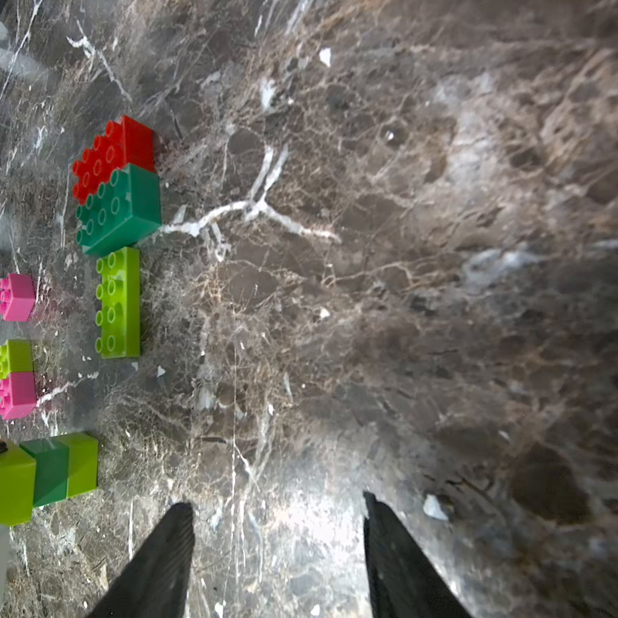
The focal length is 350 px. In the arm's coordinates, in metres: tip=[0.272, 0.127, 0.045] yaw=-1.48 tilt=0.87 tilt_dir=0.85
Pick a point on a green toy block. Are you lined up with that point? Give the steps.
Green toy block: at (119, 215)
Going straight down, the gripper lands at: (343, 481)
Offset right in the picture ≈ -0.130 m
Offset up in the picture ≈ 0.117 m
Picture right, in the arm's axes = (cos(yaw), sin(yaw)) = (cos(-1.48), sin(-1.48)) = (0.091, -0.996)
Picture up, in the arm's axes = (-sin(yaw), cos(yaw)) = (0.996, 0.091)
Move = offset right × picture right + offset up × picture up = -0.130 × (0.091, -0.996) + 0.117 × (0.996, 0.091) = (0.105, 0.140) m
Target = tip + move = (0.272, 0.127) + (0.105, 0.140) = (0.377, 0.267) m
Distance to move = √(0.105² + 0.140²) = 0.175 m
Lined up (within 0.02 m)? 0.175 ≥ 0.02, so no
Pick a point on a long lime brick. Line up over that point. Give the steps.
Long lime brick: at (81, 477)
Going straight down, the gripper lands at: (343, 481)
Offset right in the picture ≈ -0.189 m
Offset up in the picture ≈ -0.033 m
Picture right, in the arm's axes = (cos(yaw), sin(yaw)) = (cos(-1.48), sin(-1.48)) = (0.091, -0.996)
Picture up, in the arm's axes = (-sin(yaw), cos(yaw)) = (0.996, 0.091)
Move = offset right × picture right + offset up × picture up = -0.189 × (0.091, -0.996) + (-0.033) × (0.996, 0.091) = (-0.050, 0.185) m
Target = tip + move = (0.272, 0.127) + (-0.050, 0.185) = (0.222, 0.312) m
Distance to move = √((-0.050)² + 0.185²) = 0.192 m
Lined up before the move (within 0.02 m)? 0.192 ≥ 0.02, so no
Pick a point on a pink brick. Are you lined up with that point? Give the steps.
Pink brick: at (16, 288)
Going straight down, the gripper lands at: (343, 481)
Offset right in the picture ≈ -0.338 m
Offset up in the picture ≈ 0.103 m
Picture right, in the arm's axes = (cos(yaw), sin(yaw)) = (cos(-1.48), sin(-1.48)) = (0.091, -0.996)
Picture up, in the arm's axes = (-sin(yaw), cos(yaw)) = (0.996, 0.091)
Move = offset right × picture right + offset up × picture up = -0.338 × (0.091, -0.996) + 0.103 × (0.996, 0.091) = (0.072, 0.346) m
Target = tip + move = (0.272, 0.127) + (0.072, 0.346) = (0.344, 0.473) m
Distance to move = √(0.072² + 0.346²) = 0.353 m
Lined up (within 0.02 m)? 0.353 ≥ 0.02, so no
